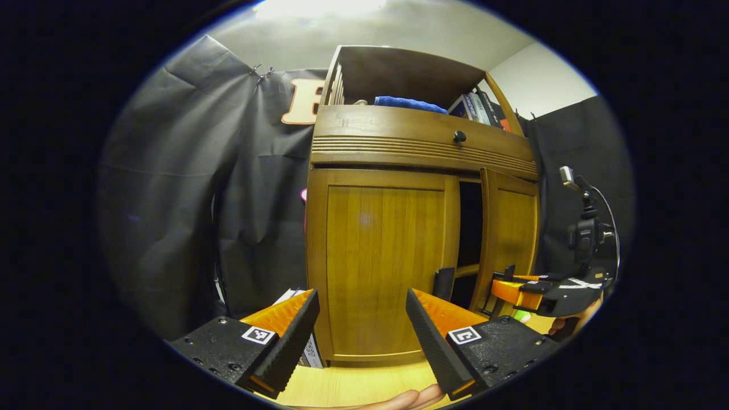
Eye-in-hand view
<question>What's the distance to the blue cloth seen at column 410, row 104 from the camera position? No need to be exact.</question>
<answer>33 cm</answer>
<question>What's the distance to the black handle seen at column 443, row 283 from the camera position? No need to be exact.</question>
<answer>27 cm</answer>
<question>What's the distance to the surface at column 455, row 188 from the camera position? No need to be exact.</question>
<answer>31 cm</answer>
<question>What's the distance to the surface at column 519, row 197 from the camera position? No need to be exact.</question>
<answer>23 cm</answer>
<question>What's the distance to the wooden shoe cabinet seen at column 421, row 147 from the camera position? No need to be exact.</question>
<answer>30 cm</answer>
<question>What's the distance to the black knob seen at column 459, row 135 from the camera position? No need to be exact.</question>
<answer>29 cm</answer>
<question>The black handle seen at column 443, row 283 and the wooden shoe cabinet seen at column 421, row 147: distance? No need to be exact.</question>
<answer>27 cm</answer>
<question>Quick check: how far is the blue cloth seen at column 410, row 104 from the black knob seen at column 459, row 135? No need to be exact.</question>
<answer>14 cm</answer>
